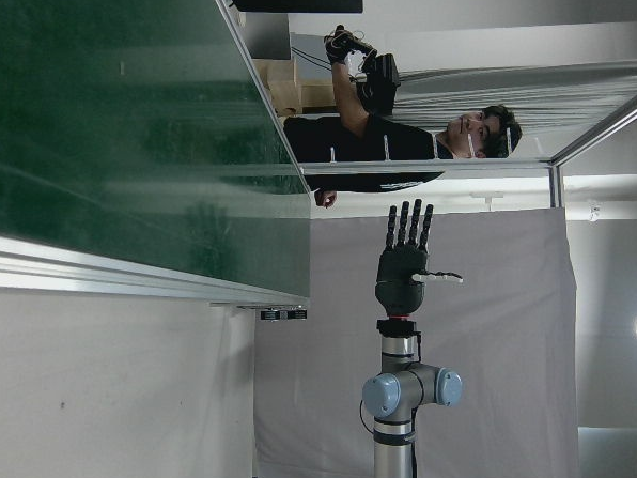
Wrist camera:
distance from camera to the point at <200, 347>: 1011 millimetres
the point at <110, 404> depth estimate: 654 millimetres
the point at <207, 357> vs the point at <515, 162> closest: The point at <207, 357>
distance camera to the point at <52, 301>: 535 millimetres
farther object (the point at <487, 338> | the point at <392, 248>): The point at <487, 338>
